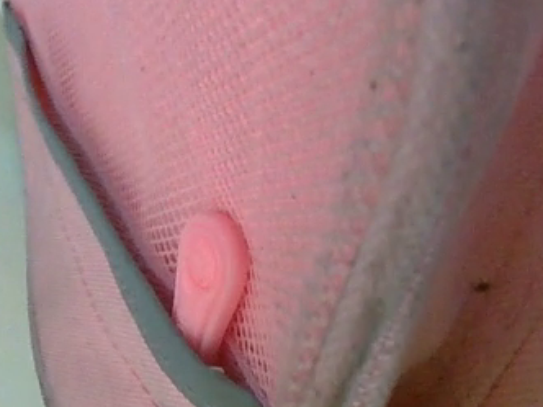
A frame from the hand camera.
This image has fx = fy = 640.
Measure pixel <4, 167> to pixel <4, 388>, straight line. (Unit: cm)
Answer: 21.8 centimeters
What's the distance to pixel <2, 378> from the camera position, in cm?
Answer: 63.3 centimeters
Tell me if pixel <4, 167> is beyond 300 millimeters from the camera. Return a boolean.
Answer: true
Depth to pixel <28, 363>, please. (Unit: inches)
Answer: 25.4 inches
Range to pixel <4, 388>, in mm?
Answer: 634 millimeters
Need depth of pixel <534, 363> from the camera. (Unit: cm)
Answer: 8.2 centimeters
